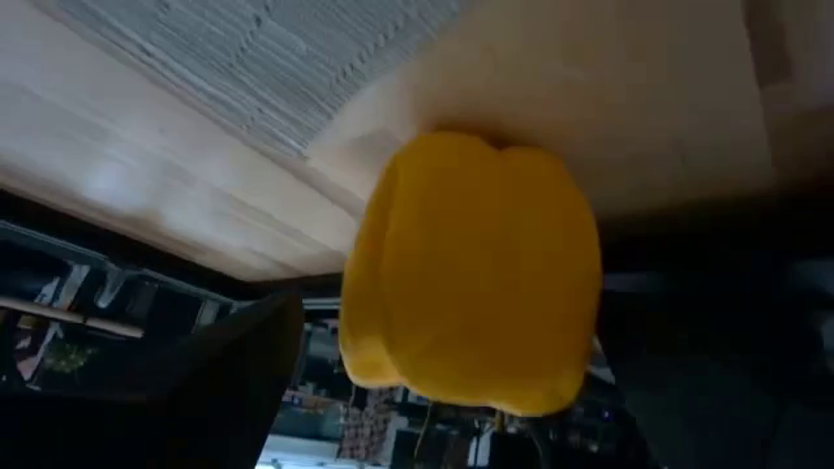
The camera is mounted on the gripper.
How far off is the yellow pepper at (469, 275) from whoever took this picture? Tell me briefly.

Close to 10.4 cm.

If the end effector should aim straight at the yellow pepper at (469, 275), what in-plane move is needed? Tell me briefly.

I'd say 0.2 cm to the right and 1.1 cm up.

